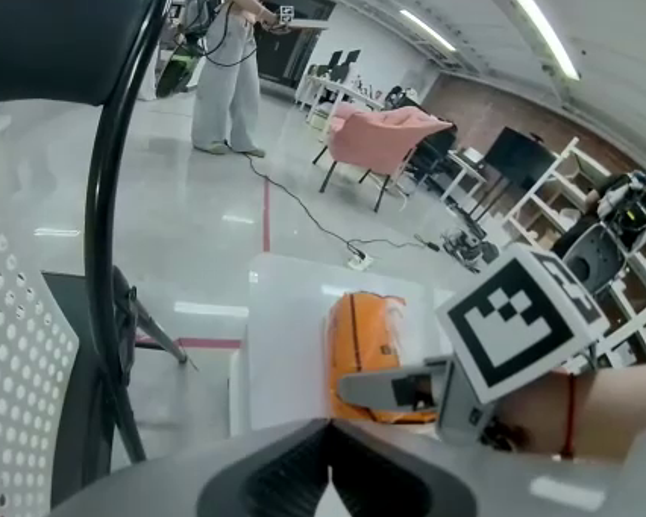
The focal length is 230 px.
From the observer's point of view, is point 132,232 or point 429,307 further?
point 132,232

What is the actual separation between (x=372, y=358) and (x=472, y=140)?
541.4cm

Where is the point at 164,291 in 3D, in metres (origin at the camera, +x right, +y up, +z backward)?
(-0.523, -0.091, -0.664)

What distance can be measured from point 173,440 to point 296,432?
1.894ft

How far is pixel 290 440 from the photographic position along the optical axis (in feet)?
0.22

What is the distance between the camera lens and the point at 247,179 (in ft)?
4.67

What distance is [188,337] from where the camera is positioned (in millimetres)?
590

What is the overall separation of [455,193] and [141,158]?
15.375 feet

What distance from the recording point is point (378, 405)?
15.9 cm

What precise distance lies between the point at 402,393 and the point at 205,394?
56.3cm

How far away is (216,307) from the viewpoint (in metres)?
0.70

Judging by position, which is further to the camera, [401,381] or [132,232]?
[132,232]

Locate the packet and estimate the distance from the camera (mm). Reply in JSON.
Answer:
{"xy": [367, 358], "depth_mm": 198}

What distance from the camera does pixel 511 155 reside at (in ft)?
9.46

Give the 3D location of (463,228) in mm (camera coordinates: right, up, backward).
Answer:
(2032, 508, -3088)

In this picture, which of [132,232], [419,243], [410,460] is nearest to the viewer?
[410,460]

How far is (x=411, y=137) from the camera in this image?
1501mm

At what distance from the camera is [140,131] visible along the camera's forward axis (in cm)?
145.5
